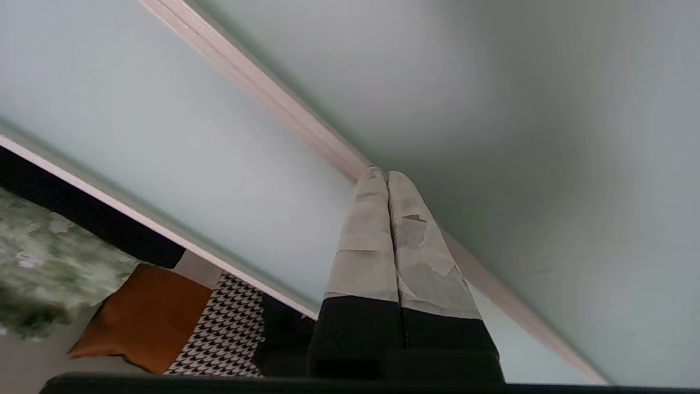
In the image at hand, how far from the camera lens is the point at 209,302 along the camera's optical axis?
0.833m

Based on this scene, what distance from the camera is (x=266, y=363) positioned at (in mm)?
729

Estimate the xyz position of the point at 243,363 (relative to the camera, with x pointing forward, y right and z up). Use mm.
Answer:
(822, -253, -387)

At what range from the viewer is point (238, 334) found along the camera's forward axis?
2.743ft

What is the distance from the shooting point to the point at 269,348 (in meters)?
0.735

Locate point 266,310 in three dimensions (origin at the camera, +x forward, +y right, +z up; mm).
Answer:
(838, -203, -265)

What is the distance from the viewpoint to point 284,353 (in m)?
0.703

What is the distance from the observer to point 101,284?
749 millimetres

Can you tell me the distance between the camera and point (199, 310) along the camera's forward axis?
0.811 m

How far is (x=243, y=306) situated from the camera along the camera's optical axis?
0.873 m

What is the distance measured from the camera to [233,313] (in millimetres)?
851

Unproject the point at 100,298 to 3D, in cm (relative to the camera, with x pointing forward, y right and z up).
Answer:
(75.4, -54.3, -21.6)
